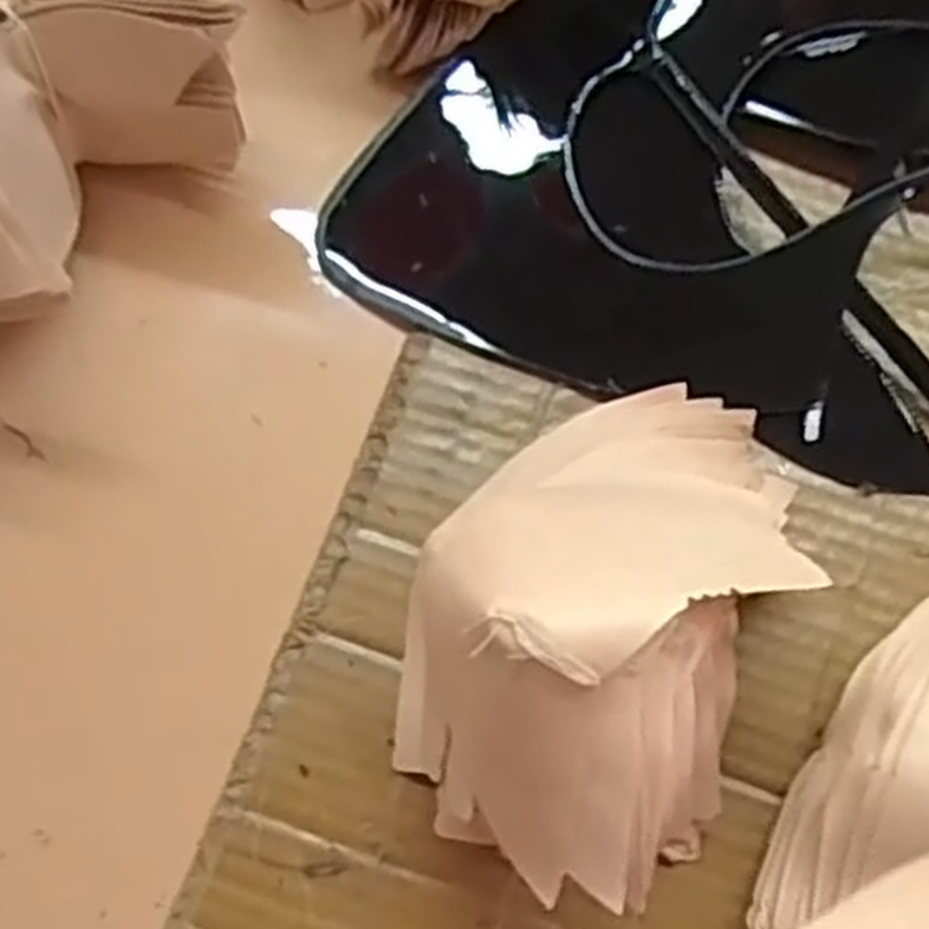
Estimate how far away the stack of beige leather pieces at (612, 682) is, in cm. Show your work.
Endpoints: (752, 412), (525, 883)
Real size ~ 15.4 cm
Size in pixels = sqrt((752 - 525)**2 + (883 - 412)**2) = 523 px
Focal length ~ 1110 px
Distance from the camera = focal length * real size / size in pixels = 1110 * 15.4 / 523 = 32.7 cm
